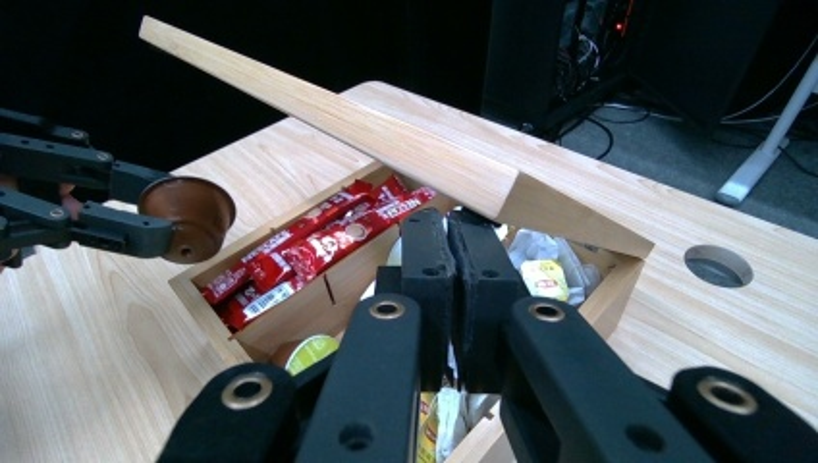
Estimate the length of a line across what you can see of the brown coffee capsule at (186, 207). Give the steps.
Real size ≈ 4.9 cm
Edge pixels: (171, 178), (212, 254)
Size in pixels = √((212 - 171)² + (254 - 178)²) = 86 px
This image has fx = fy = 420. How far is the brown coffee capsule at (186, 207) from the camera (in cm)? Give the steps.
Depth = focal length · real size / size in pixels = 420 · 4.9 / 86 = 23.9 cm
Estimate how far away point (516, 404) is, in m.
0.074
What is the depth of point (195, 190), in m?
0.239
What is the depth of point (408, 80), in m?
1.276
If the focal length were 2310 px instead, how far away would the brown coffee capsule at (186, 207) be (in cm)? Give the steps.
Depth = focal length · real size / size in pixels = 2310 · 4.9 / 86 = 131.6 cm
